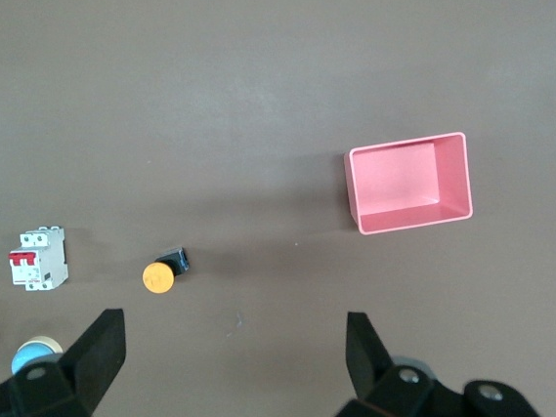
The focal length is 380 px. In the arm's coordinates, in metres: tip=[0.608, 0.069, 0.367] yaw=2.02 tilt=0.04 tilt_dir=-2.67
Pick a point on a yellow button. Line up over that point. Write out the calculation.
Yellow button: at (158, 277)
Where the gripper would land: (254, 207)
Offset right in the picture: about -0.117 m
Offset up in the picture: about -0.075 m
Picture right, in the arm's axes = (cos(yaw), sin(yaw)) = (cos(2.02), sin(2.02)) = (-0.434, 0.901)
Picture up, in the arm's axes = (-sin(yaw), cos(yaw)) = (-0.901, -0.434)
Move = offset right * picture right + offset up * picture up = -0.117 * (-0.434, 0.901) + (-0.075) * (-0.901, -0.434) = (0.118, -0.073) m
New position = tip + move = (0.608, 0.069) + (0.118, -0.073) = (0.726, -0.004) m
Length of the move = sqrt(0.118^2 + (-0.073)^2) = 0.139 m
Lined up before the move (within 0.02 m)? 0.139 >= 0.02, so no
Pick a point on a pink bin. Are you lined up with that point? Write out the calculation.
Pink bin: at (406, 183)
Where the gripper would land: (254, 207)
Offset right in the picture: about 0.216 m
Offset up in the picture: about 0.033 m
Picture right, in the arm's axes = (cos(yaw), sin(yaw)) = (cos(2.02), sin(2.02)) = (-0.434, 0.901)
Picture up, in the arm's axes = (-sin(yaw), cos(yaw)) = (-0.901, -0.434)
Move = offset right * picture right + offset up * picture up = 0.216 * (-0.434, 0.901) + 0.033 * (-0.901, -0.434) = (-0.123, 0.180) m
New position = tip + move = (0.608, 0.069) + (-0.123, 0.180) = (0.485, 0.249) m
Length of the move = sqrt((-0.123)^2 + 0.180^2) = 0.218 m
Lined up (within 0.02 m)? 0.218 >= 0.02, so no
